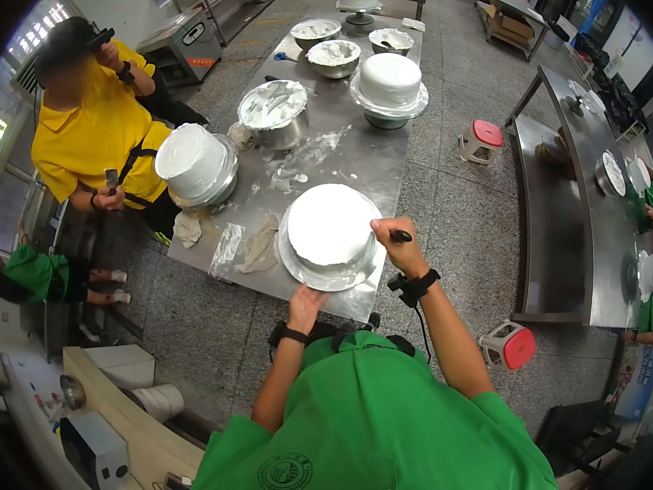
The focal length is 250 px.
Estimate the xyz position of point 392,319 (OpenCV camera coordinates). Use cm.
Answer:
(38.6, 43.9, 139.4)

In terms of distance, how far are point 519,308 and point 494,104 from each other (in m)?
1.739

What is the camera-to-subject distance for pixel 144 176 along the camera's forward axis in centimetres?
73.9

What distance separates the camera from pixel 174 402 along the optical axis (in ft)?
3.925

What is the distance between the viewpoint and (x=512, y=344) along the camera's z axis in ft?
3.327

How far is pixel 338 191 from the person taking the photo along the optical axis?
1.889 feet

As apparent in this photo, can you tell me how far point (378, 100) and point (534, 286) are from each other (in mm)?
1416

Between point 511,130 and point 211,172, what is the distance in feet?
7.035

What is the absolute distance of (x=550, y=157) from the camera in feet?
4.098

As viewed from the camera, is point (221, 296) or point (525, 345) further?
point (221, 296)

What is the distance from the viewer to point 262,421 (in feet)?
1.254

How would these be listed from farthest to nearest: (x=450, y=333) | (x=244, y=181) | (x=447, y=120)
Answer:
(x=447, y=120) > (x=244, y=181) > (x=450, y=333)

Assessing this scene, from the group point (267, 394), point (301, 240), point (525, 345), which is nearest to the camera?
point (267, 394)

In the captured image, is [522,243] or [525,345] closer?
[525,345]

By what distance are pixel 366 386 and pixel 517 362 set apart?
138.7cm

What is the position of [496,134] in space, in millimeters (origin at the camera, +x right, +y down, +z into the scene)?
(1180, -779, 1330)

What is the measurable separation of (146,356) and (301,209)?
178.3 centimetres

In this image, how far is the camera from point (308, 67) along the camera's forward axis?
0.936 m

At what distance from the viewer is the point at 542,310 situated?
116.7 centimetres

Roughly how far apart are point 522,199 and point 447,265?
0.791 metres

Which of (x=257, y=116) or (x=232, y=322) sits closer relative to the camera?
(x=257, y=116)

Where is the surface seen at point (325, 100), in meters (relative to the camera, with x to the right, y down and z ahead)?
(-0.005, -0.602, 0.925)

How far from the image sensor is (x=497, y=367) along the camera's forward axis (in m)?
1.169
